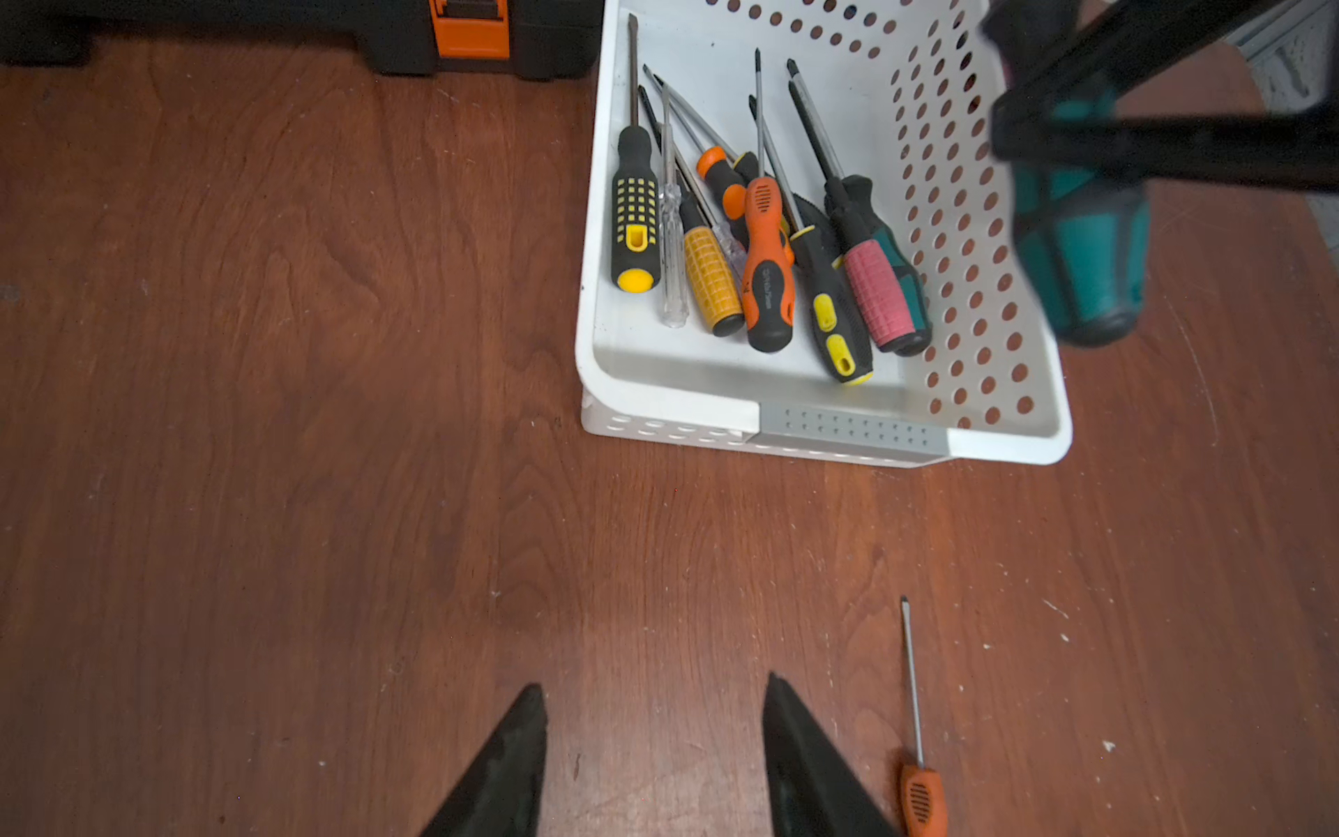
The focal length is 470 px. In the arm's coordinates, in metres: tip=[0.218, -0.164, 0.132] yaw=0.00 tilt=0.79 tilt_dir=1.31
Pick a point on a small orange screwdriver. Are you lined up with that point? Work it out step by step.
Small orange screwdriver: at (923, 786)
Spot straight below the gripper: (584, 632)
Gap right in the picture ≈ 0.158 m
Gap up in the picture ≈ -0.066 m
Picture right, in the arm's axes = (cos(yaw), sin(yaw)) = (cos(0.00), sin(0.00)) = (1.000, 0.000)
Picture up, in the arm's axes = (-sin(yaw), cos(yaw)) = (0.000, 1.000)
Move = gap right * picture right + gap up * picture up = 0.158 * (1.000, 0.000) + (-0.066) * (0.000, 1.000) = (0.158, -0.066) m
New position = tip + move = (0.218, -0.164) + (0.158, -0.066) = (0.376, -0.230) m
Distance to move = sqrt(0.158^2 + (-0.066)^2) = 0.171 m
Lined up (within 0.02 m)? 0.171 >= 0.02, so no
